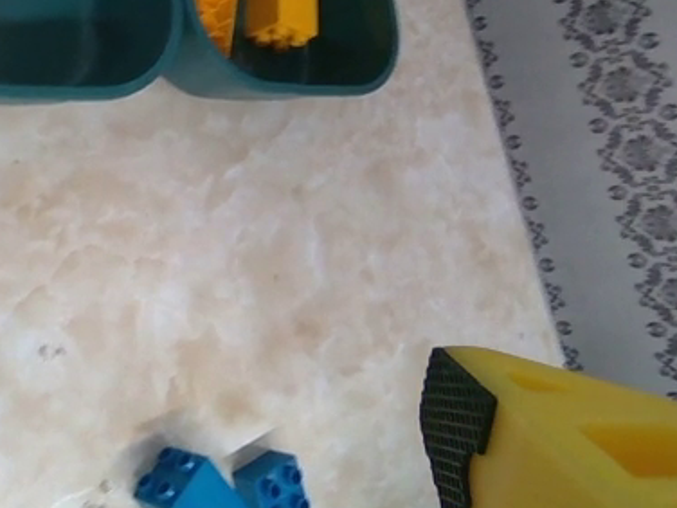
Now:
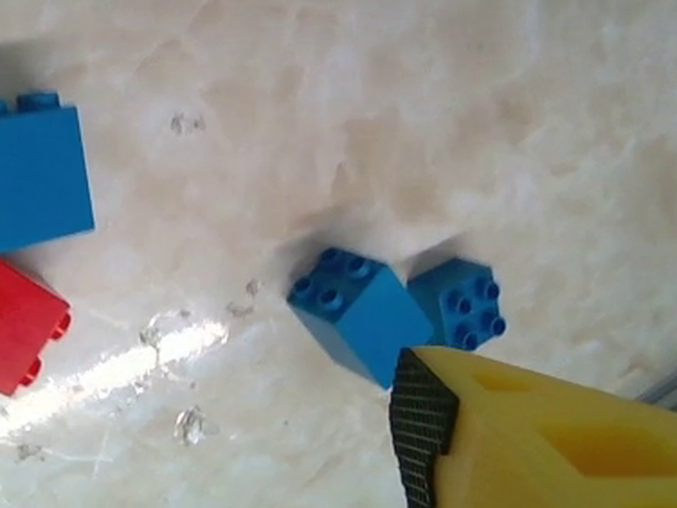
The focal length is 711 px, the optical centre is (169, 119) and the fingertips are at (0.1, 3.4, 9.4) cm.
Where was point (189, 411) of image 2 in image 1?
out of view
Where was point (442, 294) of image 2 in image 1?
[256, 482]
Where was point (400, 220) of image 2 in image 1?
[222, 421]
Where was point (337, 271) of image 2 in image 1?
[171, 466]
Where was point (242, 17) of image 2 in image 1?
[93, 266]
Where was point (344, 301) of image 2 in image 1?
[176, 491]
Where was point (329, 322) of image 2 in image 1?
out of view
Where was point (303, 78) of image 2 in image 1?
[140, 310]
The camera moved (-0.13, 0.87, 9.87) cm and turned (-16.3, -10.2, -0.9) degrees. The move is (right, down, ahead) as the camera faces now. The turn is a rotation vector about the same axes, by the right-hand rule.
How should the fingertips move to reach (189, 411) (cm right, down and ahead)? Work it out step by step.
In image 1: out of view, so can't triangulate
Estimated depth ≈ 26.6 cm
Right of the camera = (x − centre x) × depth / focal length = (189 − 169) × 26.6 / 711 = 0.7 cm
Down from the camera = (y − centre y) × depth / focal length = (411 − 119) × 26.6 / 711 = 10.9 cm
From the fingertips = (right, down, depth) − fingertips = (0.7, 10.9, 26.6) − (0.1, 3.4, 9.4) = (0.6, 7.5, 17.2) cm
Between the fingers? no
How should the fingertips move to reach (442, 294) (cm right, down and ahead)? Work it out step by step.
In image 1: (256, 482)
Lens distortion: small
Corrected for the turn = (256, 482) rotated by (16.3, 10.2, 0.9) degrees = (371, 264)
Disparity in x = 371 − 442 = -71 px
Pixels from centre = 371 − 169 = 202 px
Depth = (focal length × move right − pixels from centre × move ahead) / disparity = (711 × (-0.13) − 202 × 9.87) / (-71) = (-92.43 − 1993.74) / (-71) = -2086.17 / (-71) = 29.4 cm
Right of the camera = (x − centre x) × depth / focal length = (442 − 169) × 29.4 / 711 = 11.3 cm
Down from the camera = (y − centre y) × depth / focal length = (294 − 119) × 29.4 / 711 = 7.2 cm
From the fingertips = (right, down, depth) − fingertips = (11.3, 7.2, 29.4) − (0.1, 3.4, 9.4) = (11.2, 3.8, 20.0) cm
Between the fingers? no
